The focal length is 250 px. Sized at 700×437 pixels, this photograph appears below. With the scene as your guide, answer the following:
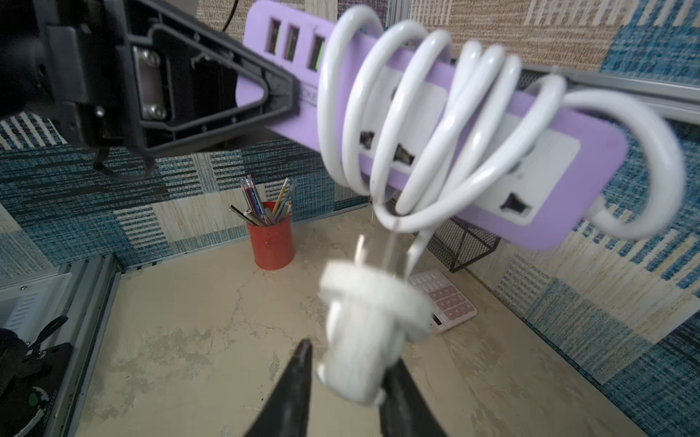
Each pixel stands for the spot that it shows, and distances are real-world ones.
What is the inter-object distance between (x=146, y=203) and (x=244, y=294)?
12.21 inches

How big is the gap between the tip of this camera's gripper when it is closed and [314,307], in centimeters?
41.5

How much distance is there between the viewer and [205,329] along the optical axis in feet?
1.461

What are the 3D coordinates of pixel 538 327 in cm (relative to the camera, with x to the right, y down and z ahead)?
(37.2, 20.1, 47.5)

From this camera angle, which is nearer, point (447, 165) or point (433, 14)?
point (447, 165)

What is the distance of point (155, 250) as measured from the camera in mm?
626

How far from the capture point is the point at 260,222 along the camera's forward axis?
484 millimetres

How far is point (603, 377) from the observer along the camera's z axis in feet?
1.305

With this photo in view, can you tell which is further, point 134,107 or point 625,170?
point 625,170

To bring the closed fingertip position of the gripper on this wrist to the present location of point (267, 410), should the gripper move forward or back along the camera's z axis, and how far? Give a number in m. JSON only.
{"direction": "back", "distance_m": 0.032}

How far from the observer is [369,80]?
0.304 ft

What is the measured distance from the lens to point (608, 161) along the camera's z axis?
0.089 meters

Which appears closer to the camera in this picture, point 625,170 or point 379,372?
point 379,372

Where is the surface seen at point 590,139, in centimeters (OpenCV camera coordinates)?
(8.9, -2.6, 8.9)

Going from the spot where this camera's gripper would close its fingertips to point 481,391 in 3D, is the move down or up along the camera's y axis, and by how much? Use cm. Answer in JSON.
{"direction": "down", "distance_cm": 20.3}

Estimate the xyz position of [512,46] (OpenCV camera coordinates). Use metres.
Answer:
(0.276, -0.264, 0.409)

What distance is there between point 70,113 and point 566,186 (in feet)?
0.677

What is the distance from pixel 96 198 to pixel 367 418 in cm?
65.4

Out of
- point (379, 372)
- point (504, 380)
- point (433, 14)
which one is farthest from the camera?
point (433, 14)

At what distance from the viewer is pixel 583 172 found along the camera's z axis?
92 millimetres

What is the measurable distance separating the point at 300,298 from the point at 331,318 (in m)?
0.452

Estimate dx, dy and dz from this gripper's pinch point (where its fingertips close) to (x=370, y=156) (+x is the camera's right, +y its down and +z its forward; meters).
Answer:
(0.010, -0.076, 0.015)

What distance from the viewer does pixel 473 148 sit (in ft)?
0.291

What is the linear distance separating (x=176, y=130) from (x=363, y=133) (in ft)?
0.290

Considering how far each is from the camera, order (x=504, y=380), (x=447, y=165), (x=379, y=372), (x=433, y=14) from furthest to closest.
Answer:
(x=433, y=14) → (x=504, y=380) → (x=447, y=165) → (x=379, y=372)

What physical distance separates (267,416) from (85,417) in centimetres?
49.2

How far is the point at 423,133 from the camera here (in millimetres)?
103
